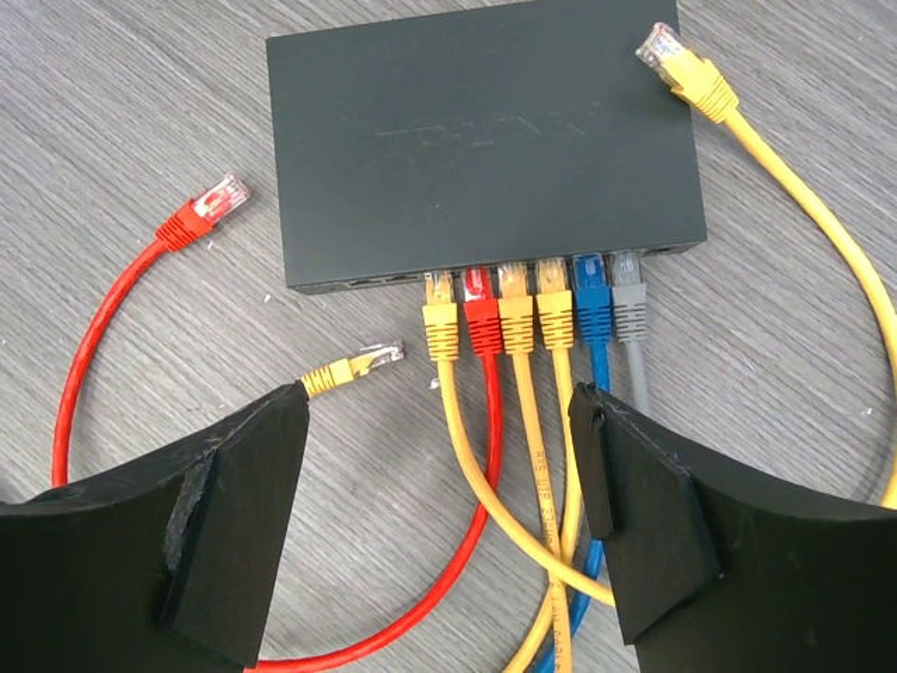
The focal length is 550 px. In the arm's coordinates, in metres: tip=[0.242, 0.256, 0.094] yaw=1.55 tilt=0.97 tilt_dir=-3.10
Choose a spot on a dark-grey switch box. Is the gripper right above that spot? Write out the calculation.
Dark-grey switch box: at (494, 133)
Spot straight below the gripper: (456, 398)
Offset right in the picture ≈ 0.015 m
Offset up in the picture ≈ 0.098 m
Picture right, in the arm's axes = (cos(yaw), sin(yaw)) = (cos(1.55), sin(1.55)) = (0.021, 1.000)
Picture up, in the arm's axes = (-sin(yaw), cos(yaw)) = (-1.000, 0.021)
Move = offset right * picture right + offset up * picture up = 0.015 * (0.021, 1.000) + 0.098 * (-1.000, 0.021) = (-0.098, 0.017) m
New position = tip + move = (0.242, 0.256) + (-0.098, 0.017) = (0.144, 0.273) m
Distance to move = sqrt((-0.098)^2 + 0.017^2) = 0.099 m
Lined up (within 0.02 m)? 0.099 >= 0.02, so no
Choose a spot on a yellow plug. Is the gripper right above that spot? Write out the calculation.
Yellow plug: at (693, 77)
Spot straight below the gripper: (456, 398)
Offset right in the picture ≈ 0.083 m
Offset up in the picture ≈ 0.111 m
Picture right, in the arm's axes = (cos(yaw), sin(yaw)) = (cos(1.55), sin(1.55)) = (0.021, 1.000)
Picture up, in the arm's axes = (-sin(yaw), cos(yaw)) = (-1.000, 0.021)
Move = offset right * picture right + offset up * picture up = 0.083 * (0.021, 1.000) + 0.111 * (-1.000, 0.021) = (-0.109, 0.085) m
New position = tip + move = (0.242, 0.256) + (-0.109, 0.085) = (0.133, 0.341) m
Distance to move = sqrt((-0.109)^2 + 0.085^2) = 0.138 m
Lined up (within 0.02 m)? 0.138 >= 0.02, so no
